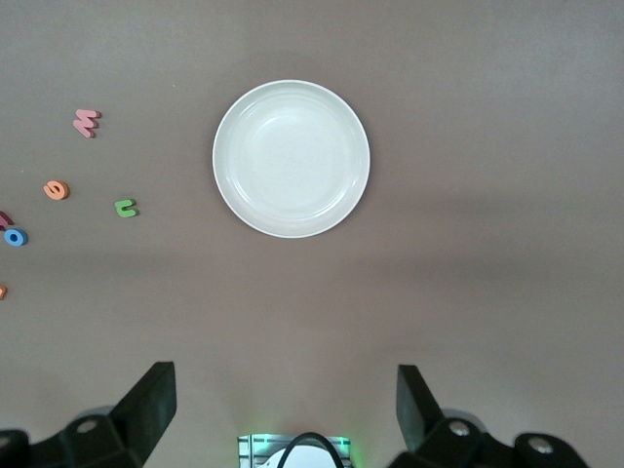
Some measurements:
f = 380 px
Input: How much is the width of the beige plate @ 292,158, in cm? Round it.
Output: 20 cm
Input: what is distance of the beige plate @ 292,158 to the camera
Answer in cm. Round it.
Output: 49 cm
